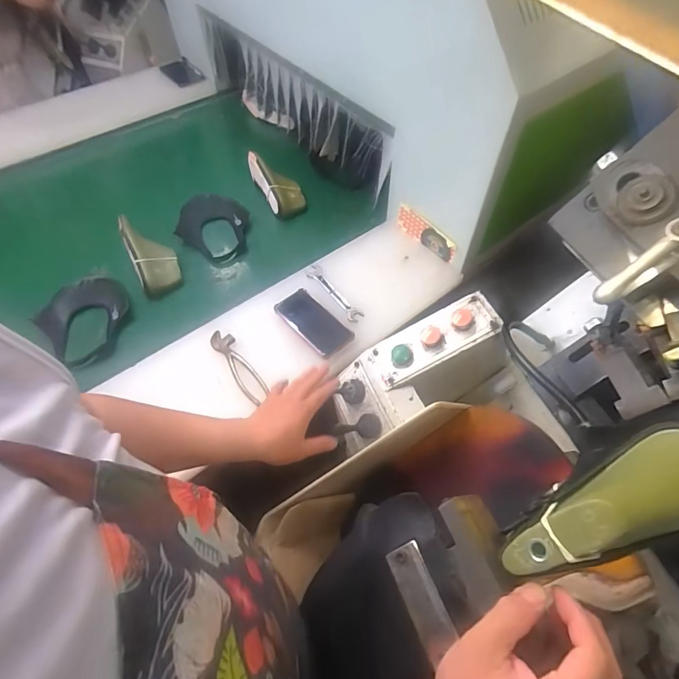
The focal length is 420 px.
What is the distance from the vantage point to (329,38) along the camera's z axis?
4.007 ft

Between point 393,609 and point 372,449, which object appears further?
point 372,449

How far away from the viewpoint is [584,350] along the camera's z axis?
2.306 ft

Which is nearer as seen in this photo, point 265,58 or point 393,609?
point 393,609

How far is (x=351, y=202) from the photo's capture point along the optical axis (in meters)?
1.073

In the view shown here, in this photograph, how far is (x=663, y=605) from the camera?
2.037 feet

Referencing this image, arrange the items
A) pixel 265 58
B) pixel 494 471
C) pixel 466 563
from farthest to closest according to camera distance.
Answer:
pixel 265 58 → pixel 494 471 → pixel 466 563

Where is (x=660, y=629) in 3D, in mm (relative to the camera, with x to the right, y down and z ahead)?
(467, 420, 606)

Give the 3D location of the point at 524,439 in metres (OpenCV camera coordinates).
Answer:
(0.238, 0.127, 0.532)

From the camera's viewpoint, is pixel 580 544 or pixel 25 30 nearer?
pixel 580 544

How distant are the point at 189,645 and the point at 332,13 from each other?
4.448 ft

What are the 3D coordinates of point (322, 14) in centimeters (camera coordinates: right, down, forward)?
(-4.7, -91.5, 114.3)

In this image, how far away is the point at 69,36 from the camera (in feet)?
4.507

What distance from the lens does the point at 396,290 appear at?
2.867ft

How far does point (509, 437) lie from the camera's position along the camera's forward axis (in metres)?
0.544

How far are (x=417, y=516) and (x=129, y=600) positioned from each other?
0.221 metres

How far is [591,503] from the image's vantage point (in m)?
0.289

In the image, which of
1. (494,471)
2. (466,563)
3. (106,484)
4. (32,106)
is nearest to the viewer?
(106,484)

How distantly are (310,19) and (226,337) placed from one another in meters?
1.021

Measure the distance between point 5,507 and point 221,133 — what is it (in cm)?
137.7

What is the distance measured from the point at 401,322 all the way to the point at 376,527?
1.661 ft

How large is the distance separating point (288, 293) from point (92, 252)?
63.2 centimetres

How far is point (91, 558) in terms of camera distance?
9.09 inches
